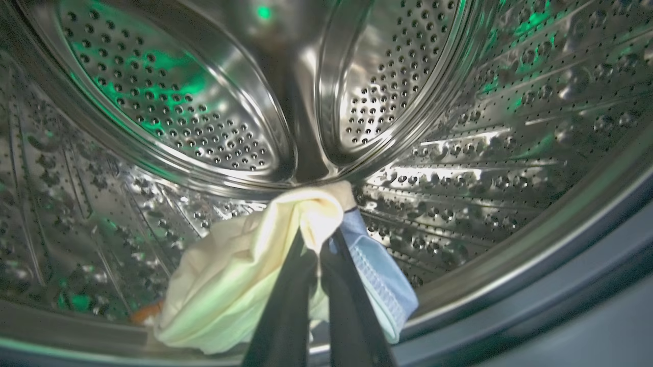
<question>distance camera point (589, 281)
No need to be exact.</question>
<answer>roughly 5 in</answer>
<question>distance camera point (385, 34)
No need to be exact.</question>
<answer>roughly 12 in</answer>
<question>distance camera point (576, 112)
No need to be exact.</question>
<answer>roughly 8 in</answer>
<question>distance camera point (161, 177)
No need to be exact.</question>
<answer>roughly 13 in</answer>
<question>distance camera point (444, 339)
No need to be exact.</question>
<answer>roughly 6 in</answer>
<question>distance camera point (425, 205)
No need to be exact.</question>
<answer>roughly 12 in</answer>
